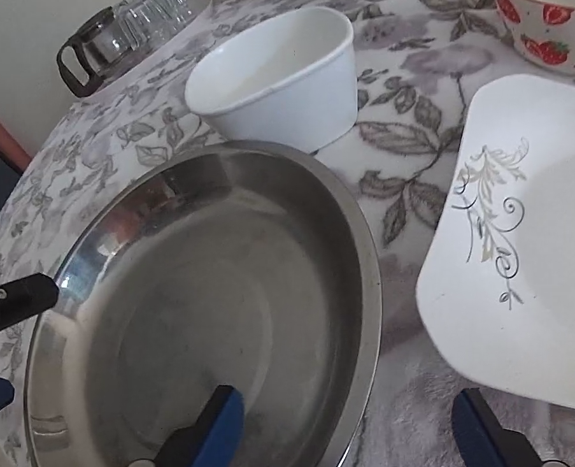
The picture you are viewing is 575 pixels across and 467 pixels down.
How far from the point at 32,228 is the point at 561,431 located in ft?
1.700

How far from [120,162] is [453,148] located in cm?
30.8

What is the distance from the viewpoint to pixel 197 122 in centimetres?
33.6

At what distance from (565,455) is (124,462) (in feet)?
0.710

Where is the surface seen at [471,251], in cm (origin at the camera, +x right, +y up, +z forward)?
(7.4, -0.6, 14.5)

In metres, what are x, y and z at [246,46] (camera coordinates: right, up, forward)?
(-0.035, 0.142, 0.273)

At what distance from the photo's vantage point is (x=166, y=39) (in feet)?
1.735

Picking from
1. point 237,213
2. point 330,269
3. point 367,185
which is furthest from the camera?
point 237,213

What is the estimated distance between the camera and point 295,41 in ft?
0.888

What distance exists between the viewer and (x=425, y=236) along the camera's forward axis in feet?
0.590

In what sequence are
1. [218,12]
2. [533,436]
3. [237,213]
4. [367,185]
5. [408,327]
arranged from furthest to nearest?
[218,12] > [237,213] > [367,185] > [408,327] > [533,436]

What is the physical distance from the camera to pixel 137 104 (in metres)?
0.447

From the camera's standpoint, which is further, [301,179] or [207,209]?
[207,209]

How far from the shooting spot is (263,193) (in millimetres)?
229

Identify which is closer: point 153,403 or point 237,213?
point 153,403

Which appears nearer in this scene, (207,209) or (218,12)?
(207,209)

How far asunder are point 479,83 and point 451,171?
0.086 m

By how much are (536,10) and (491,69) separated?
6.4cm

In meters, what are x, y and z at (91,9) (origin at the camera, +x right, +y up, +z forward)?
(-0.450, 0.509, 0.692)

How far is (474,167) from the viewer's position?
0.542ft

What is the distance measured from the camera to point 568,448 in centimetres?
10.0

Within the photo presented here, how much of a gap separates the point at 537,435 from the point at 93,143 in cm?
51.2

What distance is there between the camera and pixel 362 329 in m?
0.132
